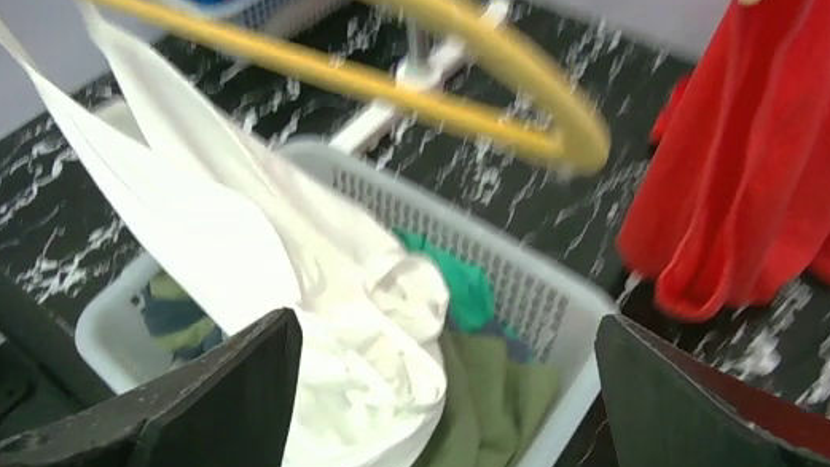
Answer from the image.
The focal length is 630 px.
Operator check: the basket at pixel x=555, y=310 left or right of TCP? Right.
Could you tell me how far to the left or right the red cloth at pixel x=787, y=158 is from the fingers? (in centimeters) Right: 20.4 cm.
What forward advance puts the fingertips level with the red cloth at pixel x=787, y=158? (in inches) Around 7.6 in.
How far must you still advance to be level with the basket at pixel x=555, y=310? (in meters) Around 0.193 m.
